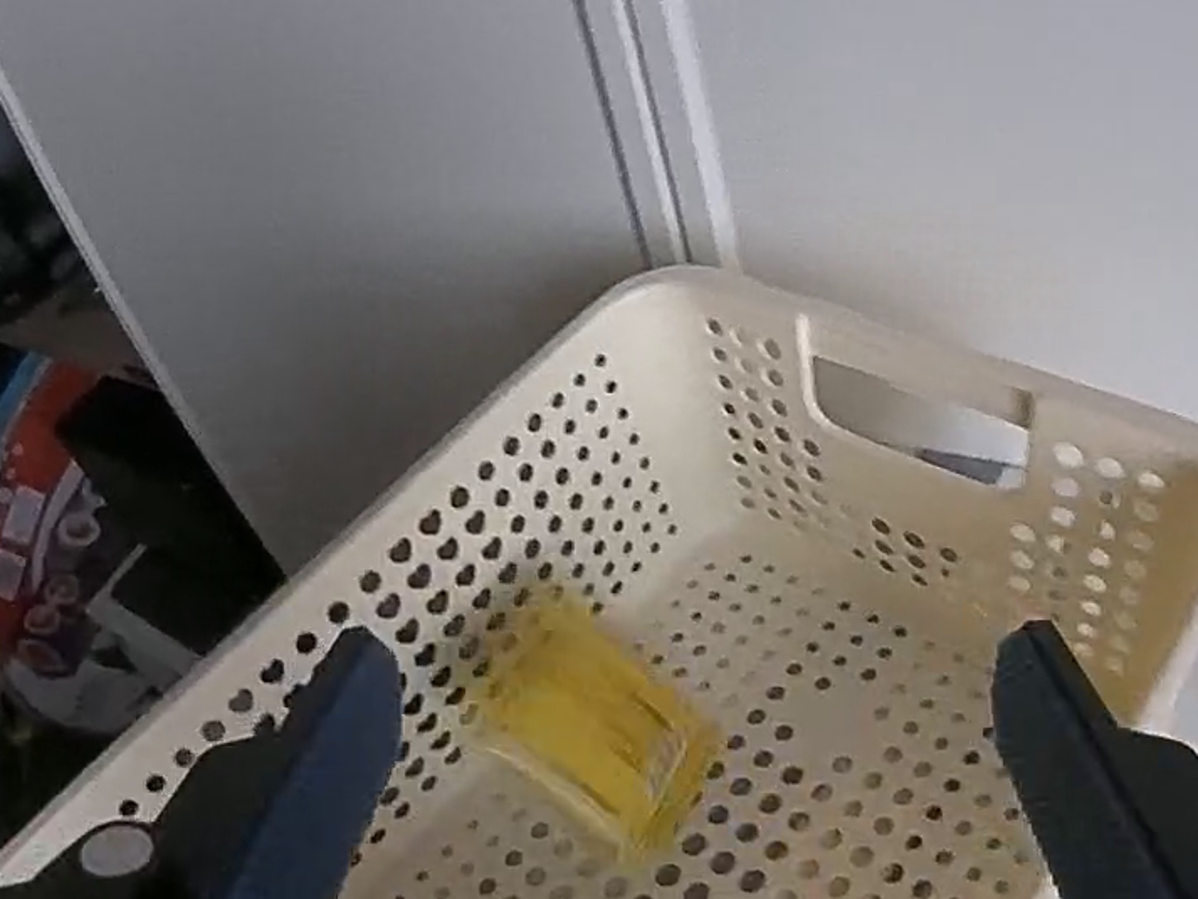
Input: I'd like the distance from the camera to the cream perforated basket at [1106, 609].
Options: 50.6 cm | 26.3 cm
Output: 26.3 cm
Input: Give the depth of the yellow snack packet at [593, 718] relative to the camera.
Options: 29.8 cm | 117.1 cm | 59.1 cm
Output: 29.8 cm
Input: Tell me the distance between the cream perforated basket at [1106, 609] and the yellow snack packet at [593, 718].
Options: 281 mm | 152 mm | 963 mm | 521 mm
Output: 152 mm
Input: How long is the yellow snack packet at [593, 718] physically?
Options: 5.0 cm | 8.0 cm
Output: 8.0 cm
